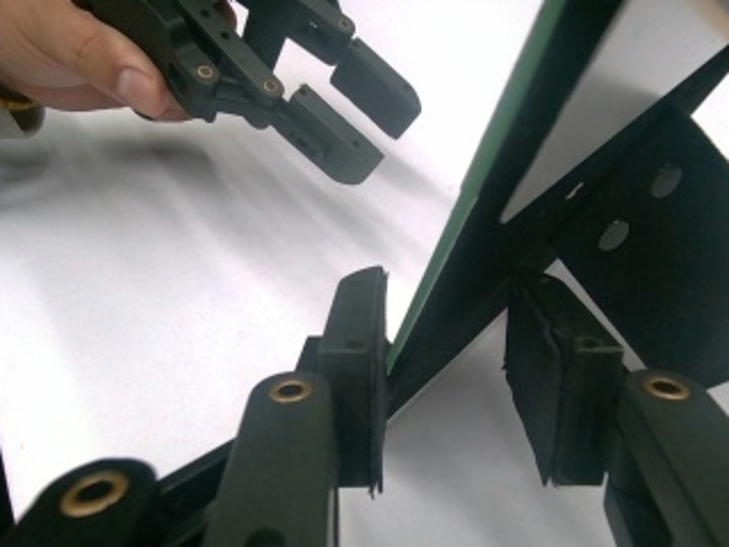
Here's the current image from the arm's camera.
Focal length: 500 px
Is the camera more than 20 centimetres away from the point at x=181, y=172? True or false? true
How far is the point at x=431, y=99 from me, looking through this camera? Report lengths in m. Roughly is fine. It's 0.33 metres away.
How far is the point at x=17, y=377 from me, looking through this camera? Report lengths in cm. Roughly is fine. About 19 centimetres from the camera.
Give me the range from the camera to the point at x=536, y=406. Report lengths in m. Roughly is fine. Approximately 0.08 metres.
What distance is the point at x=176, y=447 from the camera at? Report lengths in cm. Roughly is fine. It's about 17 centimetres away.
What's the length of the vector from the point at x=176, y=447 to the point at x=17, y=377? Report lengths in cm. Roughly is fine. Around 7 centimetres, point to point.
